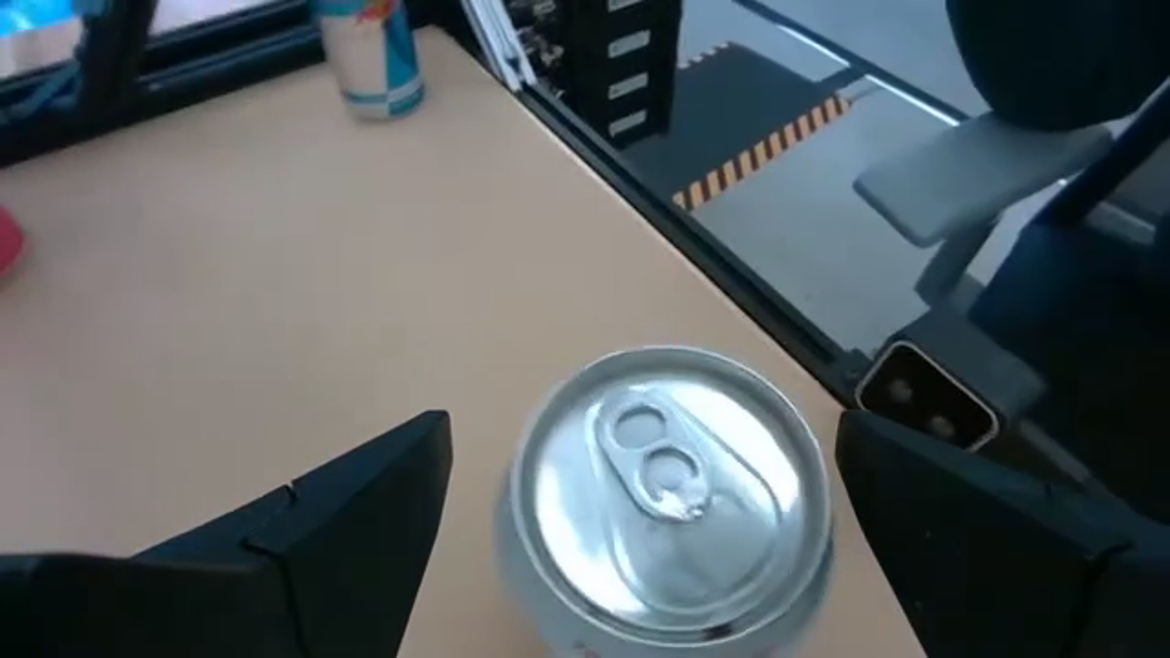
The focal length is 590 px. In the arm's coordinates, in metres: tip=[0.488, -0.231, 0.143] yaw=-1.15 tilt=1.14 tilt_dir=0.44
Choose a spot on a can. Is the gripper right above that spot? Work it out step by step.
Can: at (368, 37)
Spot straight below the gripper: (644, 439)
Error right in the image ≈ -0.141 m
Error up in the image ≈ 0.299 m
Image right, in the arm's axes = (cos(yaw), sin(yaw)) = (cos(-1.15), sin(-1.15)) = (0.408, -0.913)
Image up, in the arm's axes = (-sin(yaw), cos(yaw)) = (0.913, 0.408)
Move = error right * image right + error up * image up = -0.141 * (0.408, -0.913) + 0.299 * (0.913, 0.408) = (0.215, 0.251) m
Target = tip + move = (0.488, -0.231) + (0.215, 0.251) = (0.703, 0.020) m
Distance to move = sqrt(0.215^2 + 0.251^2) = 0.330 m
Lined up (within 0.02 m)? 0.330 >= 0.02, so no
